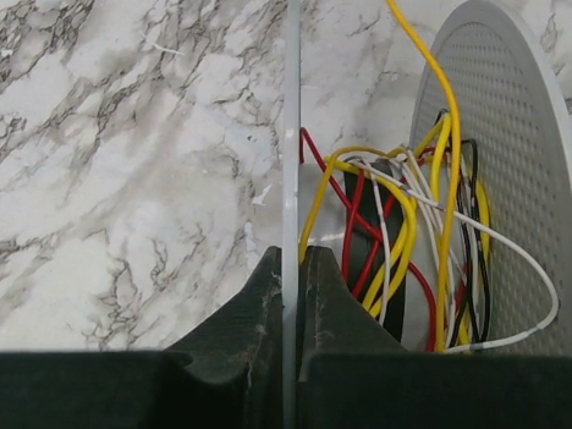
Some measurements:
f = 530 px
farther from viewpoint the spot at pixel (375,100) vs the spot at pixel (564,212) = spot at pixel (375,100)
the spot at pixel (489,164) range from camera (cm) = 16
distance from camera to the spot at pixel (34,257) (cm) = 38
the spot at pixel (394,198) z distance from camera (cm) = 17
distance the spot at pixel (375,100) to the spot at pixel (489,164) (cm) = 23
camera range to the spot at pixel (82,110) (cm) = 39
